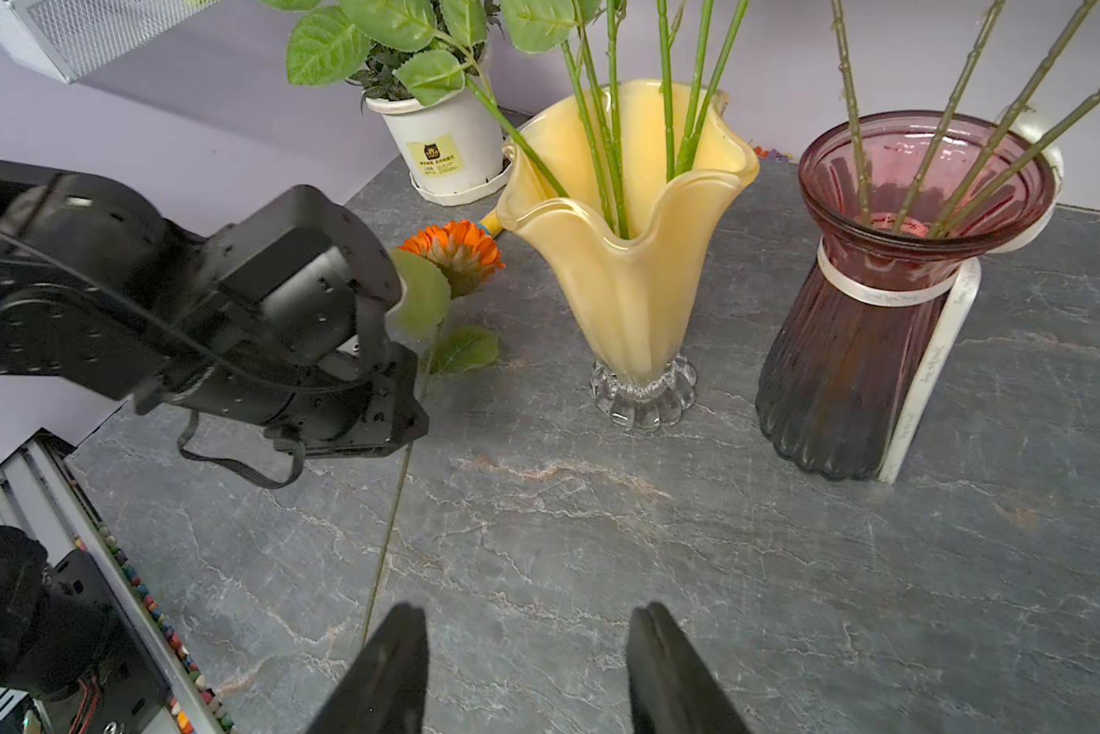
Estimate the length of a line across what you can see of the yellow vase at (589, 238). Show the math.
Physical size ≈ 13.1 cm
Edge pixels: (497, 212), (701, 270)
Size in pixels = √((701 - 497)² + (270 - 212)²) = 212 px
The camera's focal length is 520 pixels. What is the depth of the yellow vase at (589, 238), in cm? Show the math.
Distance = focal length · physical size / size in pixels = 520 · 13.1 / 212 = 32.1 cm
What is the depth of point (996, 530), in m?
0.336
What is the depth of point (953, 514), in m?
0.346
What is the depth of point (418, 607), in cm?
39.1
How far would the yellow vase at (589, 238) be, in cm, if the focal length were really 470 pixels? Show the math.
Distance = focal length · physical size / size in pixels = 470 · 13.1 / 212 = 29.0 cm
